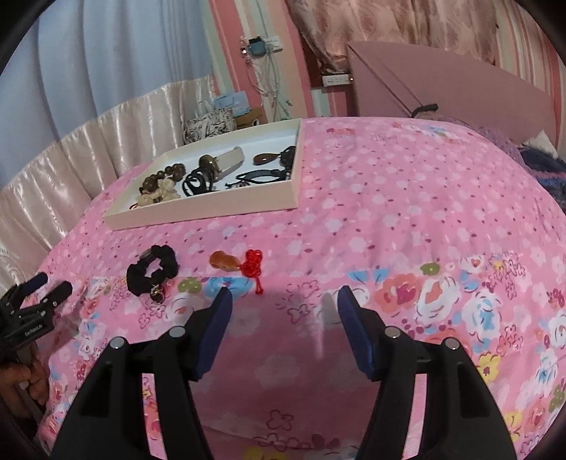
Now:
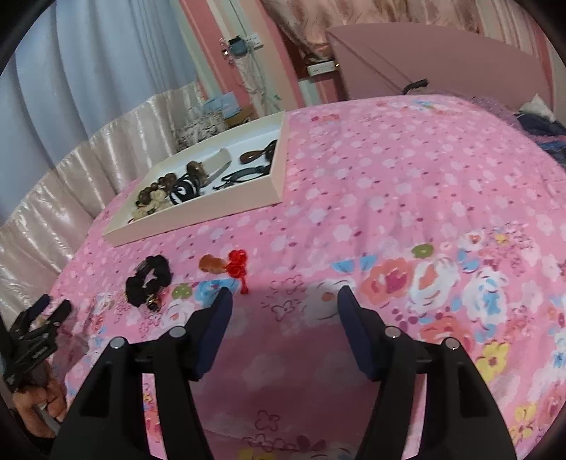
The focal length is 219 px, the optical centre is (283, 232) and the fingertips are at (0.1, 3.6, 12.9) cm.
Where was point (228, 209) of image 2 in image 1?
[241, 208]
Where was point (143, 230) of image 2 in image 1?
[147, 218]
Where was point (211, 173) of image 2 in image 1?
[223, 169]
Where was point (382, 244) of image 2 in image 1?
[394, 259]
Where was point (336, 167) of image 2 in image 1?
[351, 181]
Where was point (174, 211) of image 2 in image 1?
[184, 203]
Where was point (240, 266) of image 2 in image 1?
[256, 266]
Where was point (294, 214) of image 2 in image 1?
[310, 221]
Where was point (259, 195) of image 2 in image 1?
[275, 198]
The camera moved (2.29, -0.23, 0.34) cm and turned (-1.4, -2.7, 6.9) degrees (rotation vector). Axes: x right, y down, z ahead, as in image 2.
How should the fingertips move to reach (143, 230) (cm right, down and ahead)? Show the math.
In image 1: (147, 218)
Lens distortion: too large to triangulate
Estimated depth ≈ 26.4 cm
Right of the camera ≈ -19.8 cm
Down from the camera ≈ -0.3 cm
From the fingertips = (right, down, depth) − fingertips = (-19.8, -0.3, 26.4) − (0.1, 3.6, 12.9) = (-19.9, -3.9, 13.5) cm
Is that point where the fingertips would close? no
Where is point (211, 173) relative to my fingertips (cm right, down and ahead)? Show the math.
In image 1: (223, 169)
Lens distortion: too large to triangulate
Estimated depth ≈ 30.1 cm
Right of the camera ≈ -10.7 cm
Down from the camera ≈ -8.7 cm
From the fingertips = (right, down, depth) − fingertips = (-10.7, -8.7, 30.1) − (0.1, 3.6, 12.9) = (-10.8, -12.3, 17.2) cm
Is that point where the fingertips would close? no
